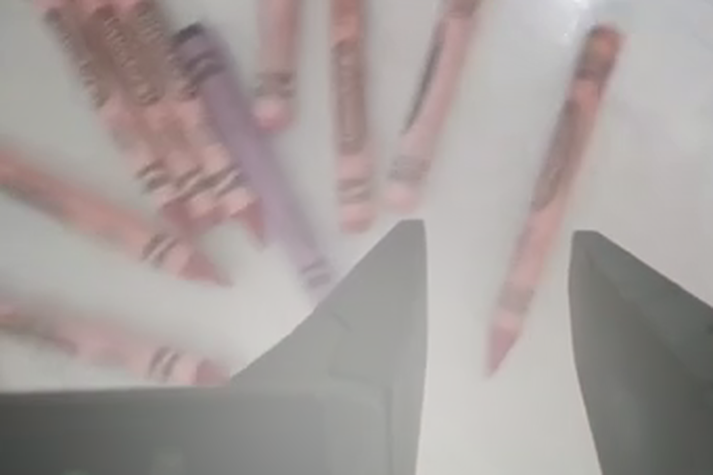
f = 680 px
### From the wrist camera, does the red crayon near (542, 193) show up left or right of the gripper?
right

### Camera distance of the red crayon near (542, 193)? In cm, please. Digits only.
17.0

